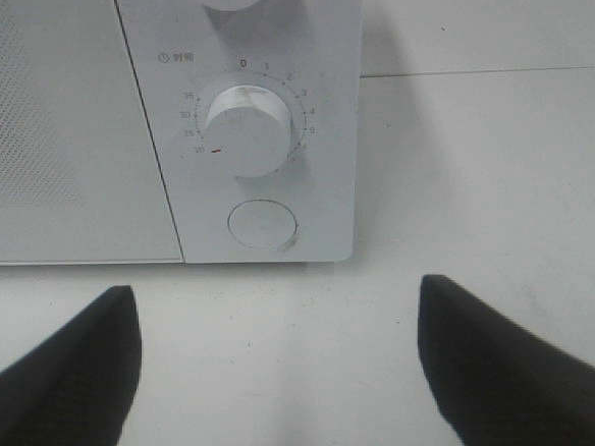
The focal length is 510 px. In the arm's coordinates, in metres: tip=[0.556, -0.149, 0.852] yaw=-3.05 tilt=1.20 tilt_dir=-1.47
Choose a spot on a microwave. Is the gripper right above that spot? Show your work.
Microwave: at (148, 109)
Going straight down, the gripper lands: below the image
Gap right in the image ~ -0.056 m
Gap up in the image ~ 0.130 m
Image right, in the arm's axes = (cos(yaw), sin(yaw)) = (cos(-3.05), sin(-3.05)) = (-0.996, -0.091)
Image up, in the arm's axes = (-sin(yaw), cos(yaw)) = (0.091, -0.996)
Move = gap right * image right + gap up * image up = -0.056 * (-0.996, -0.091) + 0.130 * (0.091, -0.996) = (0.068, -0.124) m
Target = tip + move = (0.556, -0.149) + (0.068, -0.124) = (0.624, -0.273) m
Distance to move = sqrt(0.068**2 + (-0.124)**2) = 0.141 m
Lined up (within 0.02 m)? 0.141 >= 0.02, so no
